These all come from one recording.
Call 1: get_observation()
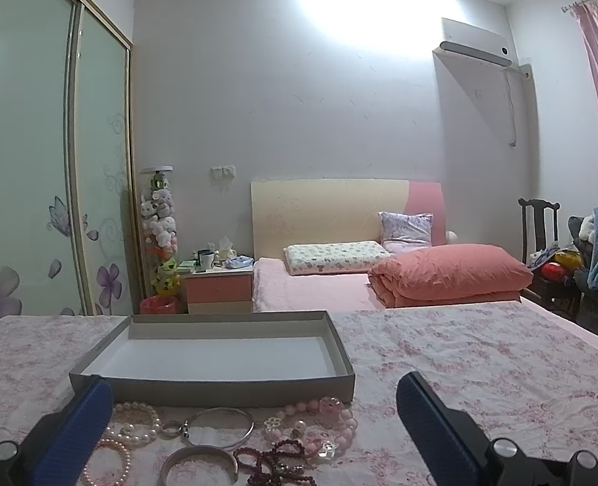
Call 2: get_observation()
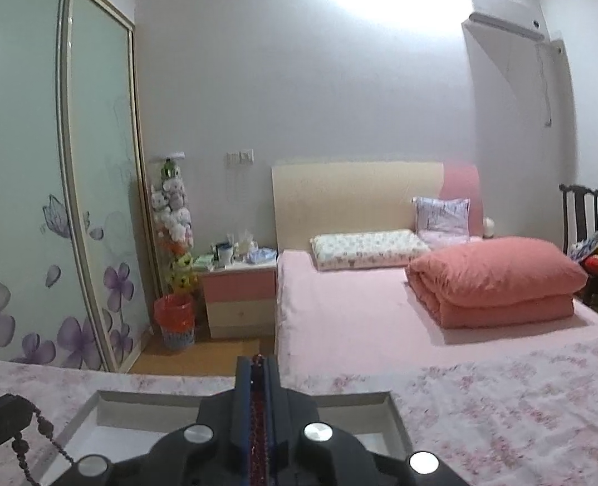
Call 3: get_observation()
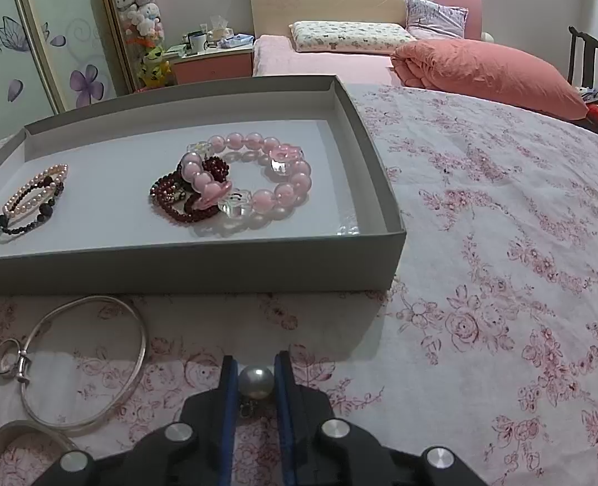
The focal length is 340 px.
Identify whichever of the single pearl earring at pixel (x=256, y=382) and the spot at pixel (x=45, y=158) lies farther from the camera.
The spot at pixel (x=45, y=158).

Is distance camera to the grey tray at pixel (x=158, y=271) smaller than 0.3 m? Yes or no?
Yes.

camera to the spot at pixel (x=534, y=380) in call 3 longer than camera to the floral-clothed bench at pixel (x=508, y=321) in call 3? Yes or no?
No.

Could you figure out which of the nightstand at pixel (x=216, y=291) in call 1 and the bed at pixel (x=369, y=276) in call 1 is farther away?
The nightstand.

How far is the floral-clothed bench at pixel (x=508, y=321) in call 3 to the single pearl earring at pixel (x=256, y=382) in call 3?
0.12 m.

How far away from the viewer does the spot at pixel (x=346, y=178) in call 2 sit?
2.21 m.

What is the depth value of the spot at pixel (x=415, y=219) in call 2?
2.24 m.

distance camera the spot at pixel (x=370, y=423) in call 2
0.31 m.

